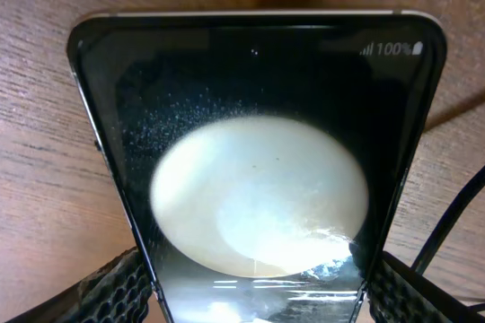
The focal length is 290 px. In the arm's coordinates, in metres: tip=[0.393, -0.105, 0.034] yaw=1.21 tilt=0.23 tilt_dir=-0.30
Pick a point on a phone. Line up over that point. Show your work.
Phone: pixel (258, 107)
Going straight down, the gripper lands at: (262, 265)
Offset right in the picture: about -0.001 m
Offset up in the picture: about 0.055 m
Picture right, in the arm's axes = (cos(yaw), sin(yaw)) = (cos(1.21), sin(1.21)) = (0.353, 0.936)
Picture up, in the arm's axes = (-sin(yaw), cos(yaw)) = (-0.936, 0.353)
Move = offset right * picture right + offset up * picture up = -0.001 * (0.353, 0.936) + 0.055 * (-0.936, 0.353) = (-0.052, 0.018) m
Goal = tip + move = (0.393, -0.105) + (-0.052, 0.018) = (0.341, -0.087) m
Length of the move = sqrt((-0.052)^2 + 0.018^2) = 0.055 m
Lined up already (within 0.02 m)? 0.055 >= 0.02, so no
